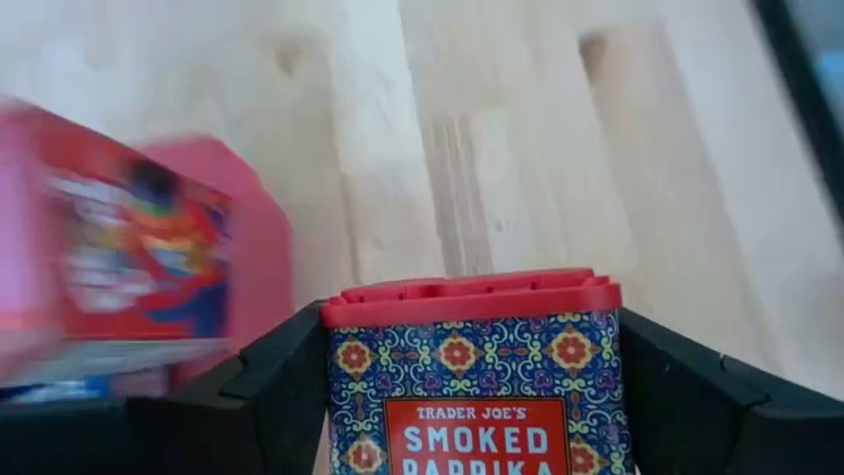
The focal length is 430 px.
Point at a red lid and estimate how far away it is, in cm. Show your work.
Location: (522, 294)
Edges: (324, 308), (619, 287)
Apparent span = √((619 − 324)² + (308 − 287)²) = 296 px
True span ≈ 6.0 cm
Depth = focal length × true span ÷ apparent span = 430 × 6.0 ÷ 296 = 8.7 cm
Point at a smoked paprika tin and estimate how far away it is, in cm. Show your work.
Location: (476, 360)
Edges: (330, 387), (620, 370)
Apparent span = √((620 − 330)² + (387 − 370)²) = 290 px
True span ≈ 5.8 cm
Depth = focal length × true span ÷ apparent span = 430 × 5.8 ÷ 290 = 8.6 cm
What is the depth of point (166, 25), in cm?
27.1
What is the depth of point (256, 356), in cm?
7.4
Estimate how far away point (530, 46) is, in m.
0.235
